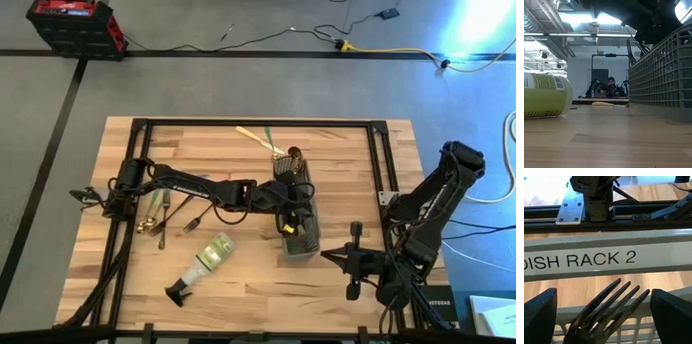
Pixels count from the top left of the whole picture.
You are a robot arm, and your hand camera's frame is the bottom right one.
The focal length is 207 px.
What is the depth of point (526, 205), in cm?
49.7
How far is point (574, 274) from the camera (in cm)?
9.6
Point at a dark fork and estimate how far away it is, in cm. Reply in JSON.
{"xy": [600, 315], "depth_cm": 12.1}
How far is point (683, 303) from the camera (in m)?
0.08
